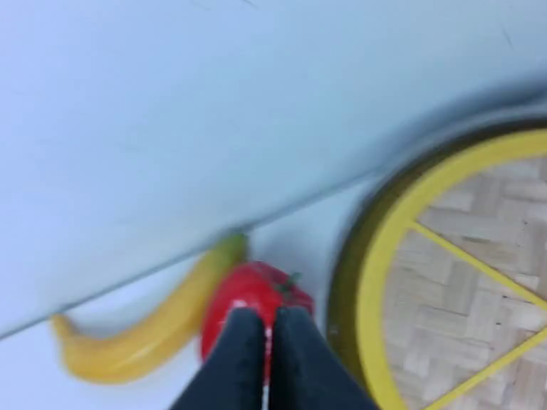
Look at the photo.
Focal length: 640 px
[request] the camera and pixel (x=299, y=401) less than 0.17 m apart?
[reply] yes
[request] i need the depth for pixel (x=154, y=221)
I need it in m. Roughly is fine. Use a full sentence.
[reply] Seen from the camera, pixel (x=154, y=221) lies at a depth of 0.41 m.
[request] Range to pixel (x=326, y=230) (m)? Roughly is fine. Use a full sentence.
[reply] Pixel (x=326, y=230) has a depth from the camera of 0.50 m.
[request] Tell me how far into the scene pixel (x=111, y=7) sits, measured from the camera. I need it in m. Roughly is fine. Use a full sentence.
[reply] The z-distance from the camera to pixel (x=111, y=7) is 0.25 m.
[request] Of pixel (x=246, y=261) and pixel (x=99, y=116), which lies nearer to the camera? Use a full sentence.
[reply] Measured from the camera, the closer of pixel (x=246, y=261) and pixel (x=99, y=116) is pixel (x=99, y=116).
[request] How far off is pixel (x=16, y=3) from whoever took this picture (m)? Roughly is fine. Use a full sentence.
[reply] The z-distance from the camera to pixel (x=16, y=3) is 0.23 m.
